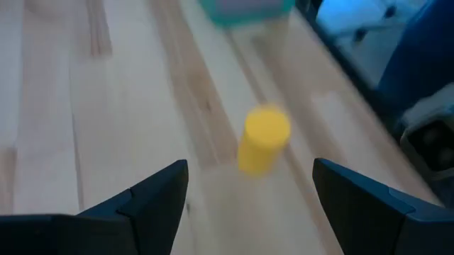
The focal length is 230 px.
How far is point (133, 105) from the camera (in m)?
0.22
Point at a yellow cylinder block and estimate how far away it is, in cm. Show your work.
Pixel: (262, 140)
Endpoints: (242, 134), (285, 146)
Apparent span = √((285 - 242)² + (146 - 134)²) = 45 px
Real span ≈ 2.9 cm
Depth = focal length · real span / apparent span = 230 · 2.9 / 45 = 14.8 cm
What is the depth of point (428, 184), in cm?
20.0
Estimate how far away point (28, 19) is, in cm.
26.2
